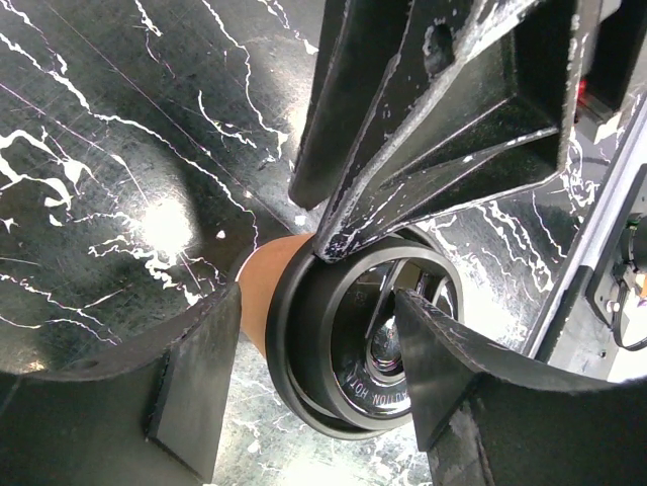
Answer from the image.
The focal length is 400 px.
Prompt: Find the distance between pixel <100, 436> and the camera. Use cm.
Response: 5.7

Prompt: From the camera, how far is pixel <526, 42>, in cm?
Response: 8.8

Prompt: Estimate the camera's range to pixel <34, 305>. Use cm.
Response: 17.3

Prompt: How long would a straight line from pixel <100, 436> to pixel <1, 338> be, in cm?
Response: 15.4

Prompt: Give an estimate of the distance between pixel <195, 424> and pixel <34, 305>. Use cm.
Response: 12.5

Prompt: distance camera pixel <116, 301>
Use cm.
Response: 19.0

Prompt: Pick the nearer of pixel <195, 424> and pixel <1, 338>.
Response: pixel <195, 424>

